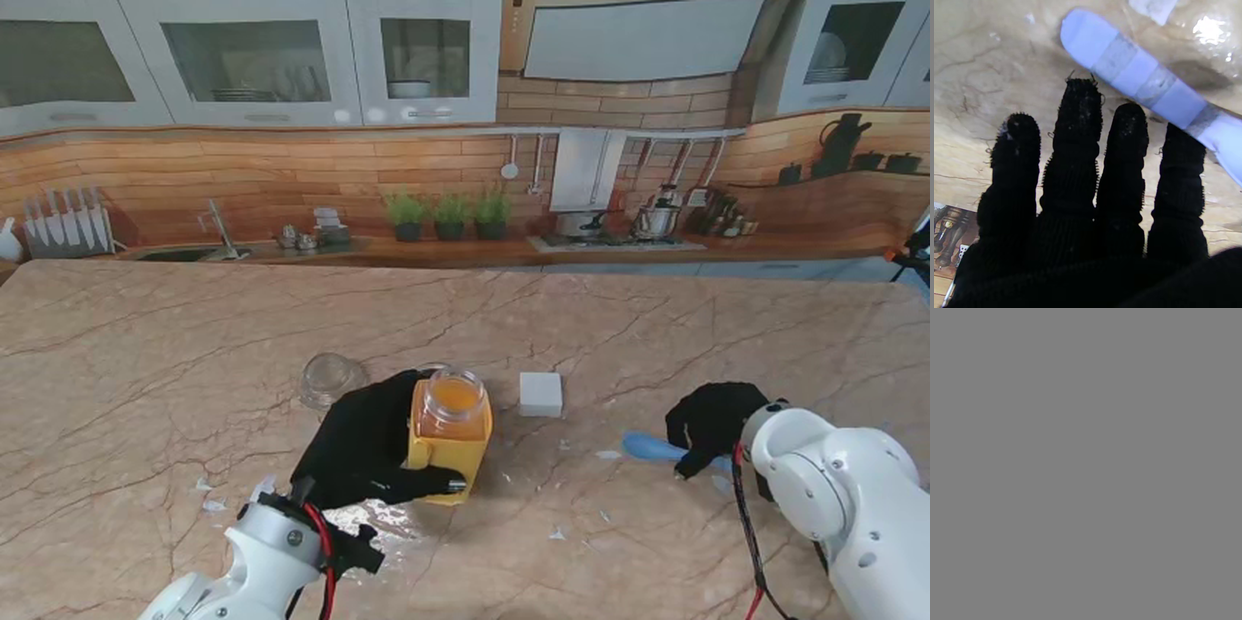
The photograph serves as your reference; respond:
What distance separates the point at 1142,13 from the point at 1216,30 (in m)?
0.026

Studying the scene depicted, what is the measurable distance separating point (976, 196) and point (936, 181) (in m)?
0.049

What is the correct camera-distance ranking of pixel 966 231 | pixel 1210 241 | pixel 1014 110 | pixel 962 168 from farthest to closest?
1. pixel 966 231
2. pixel 1210 241
3. pixel 962 168
4. pixel 1014 110

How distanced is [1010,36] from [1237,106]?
0.343ft

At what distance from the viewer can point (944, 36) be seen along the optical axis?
103mm

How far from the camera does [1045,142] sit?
0.164 m

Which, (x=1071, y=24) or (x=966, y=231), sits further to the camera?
(x=966, y=231)

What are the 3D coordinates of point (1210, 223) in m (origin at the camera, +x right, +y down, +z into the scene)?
(0.131, 0.074, 0.246)

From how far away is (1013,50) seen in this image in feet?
0.337

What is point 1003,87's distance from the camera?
0.407ft

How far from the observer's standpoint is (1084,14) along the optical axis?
83 millimetres

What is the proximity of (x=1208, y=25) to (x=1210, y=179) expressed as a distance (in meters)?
0.119

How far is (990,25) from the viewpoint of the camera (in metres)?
0.094

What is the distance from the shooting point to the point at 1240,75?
3.65 inches

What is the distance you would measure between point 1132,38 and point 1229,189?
14.5 centimetres

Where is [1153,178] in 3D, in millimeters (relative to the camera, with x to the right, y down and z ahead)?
(51, 19, 180)

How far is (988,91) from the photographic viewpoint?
0.128 meters

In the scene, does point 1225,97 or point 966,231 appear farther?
point 966,231

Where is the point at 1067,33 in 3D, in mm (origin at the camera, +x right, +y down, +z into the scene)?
(-7, -46, 88)

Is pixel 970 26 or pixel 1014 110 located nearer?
pixel 970 26

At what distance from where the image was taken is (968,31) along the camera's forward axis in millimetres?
99

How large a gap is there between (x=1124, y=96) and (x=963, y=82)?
87 mm

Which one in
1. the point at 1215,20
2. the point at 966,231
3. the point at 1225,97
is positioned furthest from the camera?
the point at 966,231
